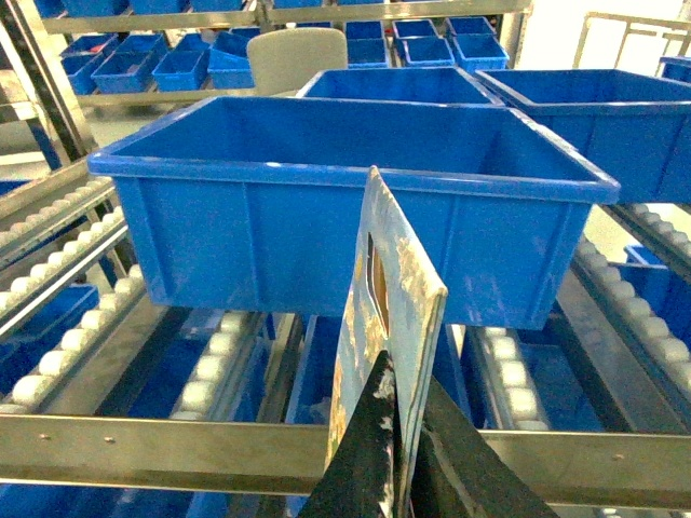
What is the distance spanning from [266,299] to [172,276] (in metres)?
0.101

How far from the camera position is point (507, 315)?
1.462 ft

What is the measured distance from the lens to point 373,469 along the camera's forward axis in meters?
0.064

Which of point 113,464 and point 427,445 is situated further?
point 113,464

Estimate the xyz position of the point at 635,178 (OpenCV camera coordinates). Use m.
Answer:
(0.497, -0.165, 0.773)

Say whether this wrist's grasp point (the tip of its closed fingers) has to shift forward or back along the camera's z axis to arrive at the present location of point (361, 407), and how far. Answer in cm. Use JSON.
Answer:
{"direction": "back", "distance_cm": 2.6}

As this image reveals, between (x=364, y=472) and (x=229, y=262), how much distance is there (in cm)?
40.0

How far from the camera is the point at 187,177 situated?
0.386m

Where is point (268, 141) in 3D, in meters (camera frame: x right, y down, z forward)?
(-0.150, -0.215, 0.723)

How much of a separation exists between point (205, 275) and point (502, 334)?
1.052 ft

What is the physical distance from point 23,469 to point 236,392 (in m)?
0.185

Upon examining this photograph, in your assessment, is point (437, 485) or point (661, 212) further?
point (661, 212)

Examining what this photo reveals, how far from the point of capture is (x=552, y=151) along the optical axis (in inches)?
18.24

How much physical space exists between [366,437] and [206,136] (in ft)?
2.052

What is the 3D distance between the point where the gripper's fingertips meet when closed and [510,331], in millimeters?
408

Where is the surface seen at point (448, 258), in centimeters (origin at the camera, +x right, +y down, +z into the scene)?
(8.6, -1.1, 41.4)

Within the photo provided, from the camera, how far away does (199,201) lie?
40.6cm

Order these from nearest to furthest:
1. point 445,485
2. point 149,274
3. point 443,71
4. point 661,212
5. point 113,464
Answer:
point 445,485, point 113,464, point 149,274, point 661,212, point 443,71

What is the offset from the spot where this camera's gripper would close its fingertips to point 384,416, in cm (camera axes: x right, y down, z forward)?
(-0.4, 0.2, -2.7)

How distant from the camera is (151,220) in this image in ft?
1.376

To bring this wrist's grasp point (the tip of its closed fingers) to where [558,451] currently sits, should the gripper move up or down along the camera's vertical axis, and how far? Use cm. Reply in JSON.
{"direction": "down", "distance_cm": 11.9}

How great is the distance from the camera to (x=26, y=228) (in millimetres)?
743

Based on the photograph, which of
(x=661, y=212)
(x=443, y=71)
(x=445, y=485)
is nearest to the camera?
(x=445, y=485)

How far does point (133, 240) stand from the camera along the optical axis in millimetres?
435

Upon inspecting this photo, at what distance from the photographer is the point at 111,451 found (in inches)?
14.19

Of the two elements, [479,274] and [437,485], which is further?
[479,274]

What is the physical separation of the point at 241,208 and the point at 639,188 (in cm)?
73.3
